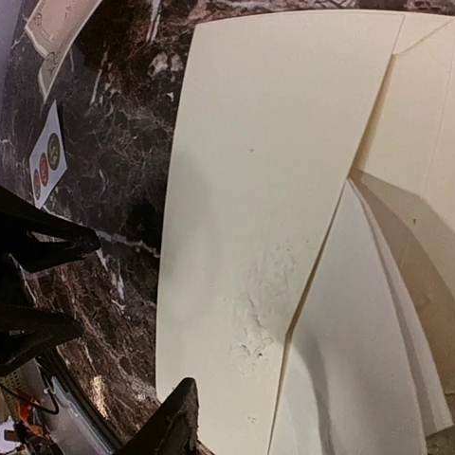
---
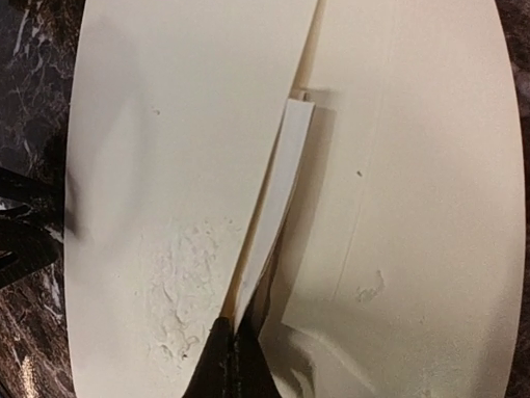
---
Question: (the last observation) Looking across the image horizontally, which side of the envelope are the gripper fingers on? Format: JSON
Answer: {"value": "left"}

